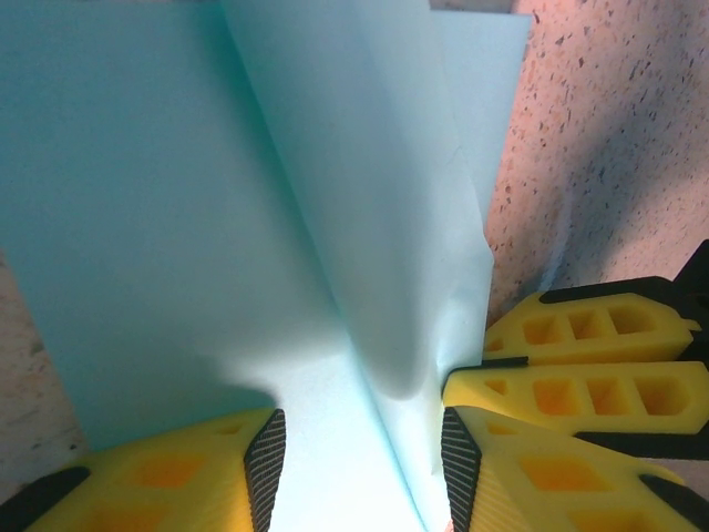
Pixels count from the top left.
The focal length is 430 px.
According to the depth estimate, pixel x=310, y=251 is 8.0 centimetres from the camera.
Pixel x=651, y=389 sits 10.7 centimetres from the camera.
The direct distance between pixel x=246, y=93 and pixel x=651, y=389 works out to 11.5 centimetres.
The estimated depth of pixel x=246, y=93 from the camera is 6.1 centimetres.
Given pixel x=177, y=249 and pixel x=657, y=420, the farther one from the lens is pixel x=657, y=420.
